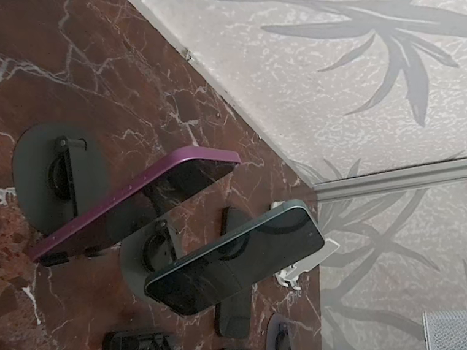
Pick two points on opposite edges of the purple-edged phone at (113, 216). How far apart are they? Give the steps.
Real size: about 14.0 cm
Opposite edges: (50, 256), (221, 149)
Size in pixels = sqrt((221 - 50)^2 + (256 - 149)^2) = 202 px
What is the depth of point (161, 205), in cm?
29.4
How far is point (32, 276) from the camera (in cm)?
28.6
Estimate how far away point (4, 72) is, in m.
0.292
